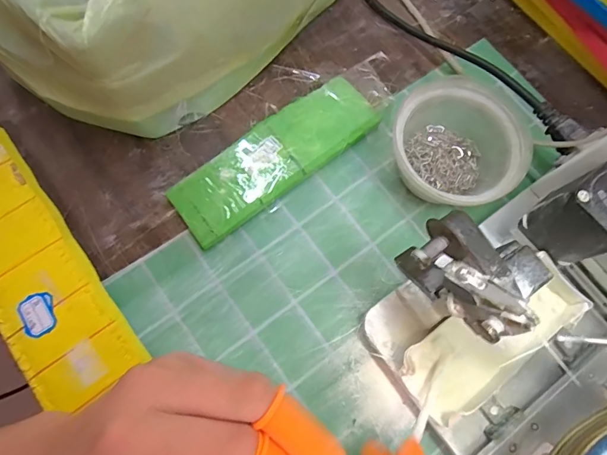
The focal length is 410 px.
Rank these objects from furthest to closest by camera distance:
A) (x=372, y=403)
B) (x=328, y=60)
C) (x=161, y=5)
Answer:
1. (x=328, y=60)
2. (x=372, y=403)
3. (x=161, y=5)

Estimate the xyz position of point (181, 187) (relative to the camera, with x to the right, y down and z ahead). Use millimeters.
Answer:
(-95, -31, 317)

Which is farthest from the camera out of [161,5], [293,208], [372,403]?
[293,208]

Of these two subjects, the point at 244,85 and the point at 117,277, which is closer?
the point at 117,277

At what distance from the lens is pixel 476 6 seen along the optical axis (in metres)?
0.391

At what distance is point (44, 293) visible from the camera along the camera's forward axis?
0.921ft

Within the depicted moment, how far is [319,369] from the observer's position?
29.8 cm

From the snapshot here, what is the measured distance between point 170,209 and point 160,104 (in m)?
0.082

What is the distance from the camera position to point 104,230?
318mm

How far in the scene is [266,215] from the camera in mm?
324

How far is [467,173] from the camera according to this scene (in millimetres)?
323

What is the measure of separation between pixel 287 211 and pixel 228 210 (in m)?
0.046

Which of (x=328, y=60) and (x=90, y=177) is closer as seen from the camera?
(x=90, y=177)

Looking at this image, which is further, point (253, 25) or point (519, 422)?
point (253, 25)

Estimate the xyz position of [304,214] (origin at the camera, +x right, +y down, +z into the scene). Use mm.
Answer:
(1, -11, 328)

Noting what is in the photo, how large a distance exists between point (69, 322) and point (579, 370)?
1.120 feet

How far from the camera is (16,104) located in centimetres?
34.4

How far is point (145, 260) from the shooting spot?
1.033ft

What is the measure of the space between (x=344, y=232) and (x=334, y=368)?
104mm

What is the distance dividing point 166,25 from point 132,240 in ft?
0.519

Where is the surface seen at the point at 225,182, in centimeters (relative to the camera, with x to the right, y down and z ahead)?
(-6.2, -3.5, 32.1)

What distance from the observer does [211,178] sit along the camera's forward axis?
0.319 metres

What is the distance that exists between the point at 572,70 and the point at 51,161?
467mm
